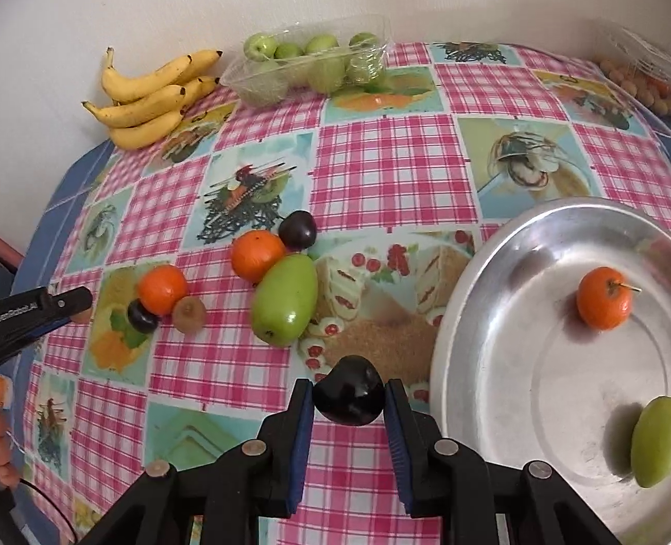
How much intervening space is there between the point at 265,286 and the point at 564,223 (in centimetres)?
18.2

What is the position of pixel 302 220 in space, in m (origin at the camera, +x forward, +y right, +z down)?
(0.207, -0.022, -0.034)

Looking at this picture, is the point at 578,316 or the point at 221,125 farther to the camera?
the point at 221,125

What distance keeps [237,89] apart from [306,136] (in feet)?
0.353

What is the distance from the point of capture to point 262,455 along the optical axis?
6.9 cm

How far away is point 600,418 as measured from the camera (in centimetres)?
11.7

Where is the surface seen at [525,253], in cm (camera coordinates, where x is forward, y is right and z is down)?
(15.7, 10.8, -1.4)

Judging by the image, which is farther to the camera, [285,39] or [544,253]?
[285,39]

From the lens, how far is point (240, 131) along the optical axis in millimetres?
311

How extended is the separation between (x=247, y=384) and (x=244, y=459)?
0.124 meters

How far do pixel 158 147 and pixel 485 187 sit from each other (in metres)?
0.413

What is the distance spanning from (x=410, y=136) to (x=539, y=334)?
0.184m

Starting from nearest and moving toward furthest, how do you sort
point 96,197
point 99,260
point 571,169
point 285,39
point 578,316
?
point 578,316
point 571,169
point 99,260
point 285,39
point 96,197

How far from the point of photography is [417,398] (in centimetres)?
15.6

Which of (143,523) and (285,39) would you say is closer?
(143,523)

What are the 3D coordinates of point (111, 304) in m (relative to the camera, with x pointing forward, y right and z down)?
(0.256, -0.223, 0.025)

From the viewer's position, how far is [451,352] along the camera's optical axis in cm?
13.3

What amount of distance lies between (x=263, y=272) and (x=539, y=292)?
0.556 ft

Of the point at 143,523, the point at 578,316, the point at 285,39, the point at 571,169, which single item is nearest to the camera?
the point at 143,523

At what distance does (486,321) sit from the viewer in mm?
155

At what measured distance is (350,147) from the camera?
9.99 inches

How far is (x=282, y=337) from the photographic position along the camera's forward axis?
0.170 meters

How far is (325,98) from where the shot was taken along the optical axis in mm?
301
